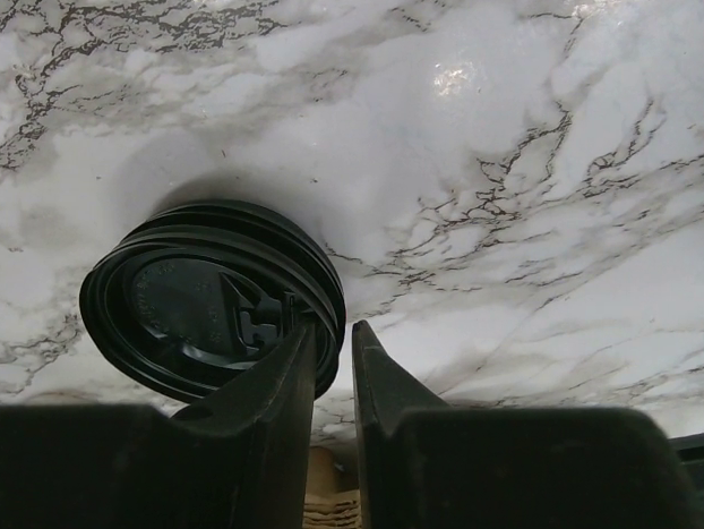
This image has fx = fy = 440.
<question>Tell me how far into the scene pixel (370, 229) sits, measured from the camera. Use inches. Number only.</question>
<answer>6.7</answer>
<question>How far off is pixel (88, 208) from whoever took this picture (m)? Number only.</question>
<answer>0.173</answer>
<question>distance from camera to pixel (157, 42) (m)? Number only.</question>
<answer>0.131</answer>
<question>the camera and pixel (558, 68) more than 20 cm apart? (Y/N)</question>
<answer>N</answer>
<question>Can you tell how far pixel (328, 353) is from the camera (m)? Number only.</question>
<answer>0.165</answer>
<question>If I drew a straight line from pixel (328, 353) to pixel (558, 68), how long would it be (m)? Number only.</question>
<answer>0.119</answer>
